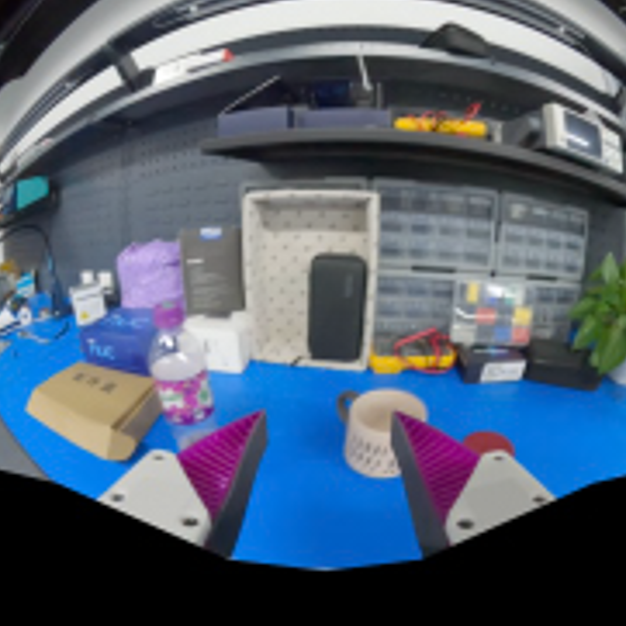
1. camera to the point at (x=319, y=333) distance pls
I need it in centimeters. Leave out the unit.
59.9
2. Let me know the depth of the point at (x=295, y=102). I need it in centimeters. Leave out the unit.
58.4
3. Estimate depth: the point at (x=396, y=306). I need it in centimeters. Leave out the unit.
64.3
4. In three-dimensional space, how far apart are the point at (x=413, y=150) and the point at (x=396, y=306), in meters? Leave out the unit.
0.329
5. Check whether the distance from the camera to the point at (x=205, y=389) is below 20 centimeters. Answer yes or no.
no
